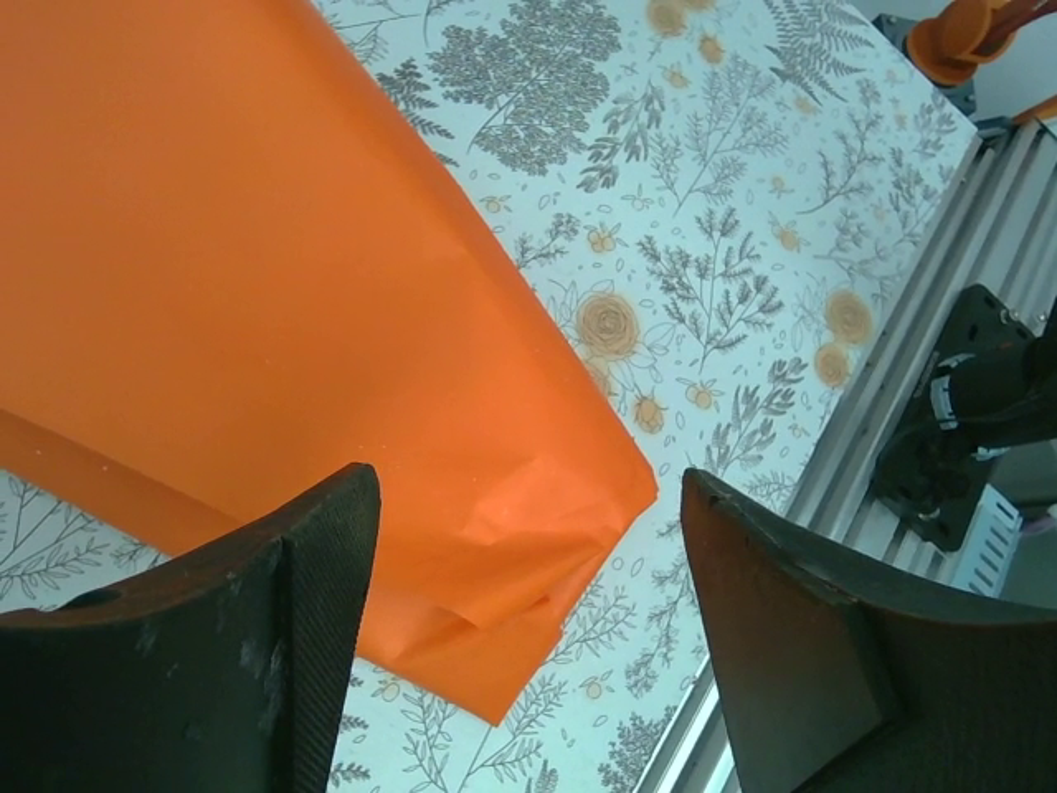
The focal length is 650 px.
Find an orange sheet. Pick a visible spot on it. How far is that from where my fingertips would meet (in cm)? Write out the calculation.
Where the fingertips would meet: pixel (527, 479), depth ≈ 14.9 cm
Orange sheet: pixel (258, 298), depth ≈ 25.8 cm
Forward = object depth − fingertip depth = 25.8 − 14.9 = 10.9 cm
Right of the fingertips ≈ -10.7 cm
Down from the fingertips ≈ -5.9 cm
Total distance = √(forward² + right² + down²) = √(10.9² + (-10.7)² + (-5.9)²) = 16.4 cm
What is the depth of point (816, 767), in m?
0.079
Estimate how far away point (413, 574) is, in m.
0.262
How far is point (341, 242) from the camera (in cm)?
27.5
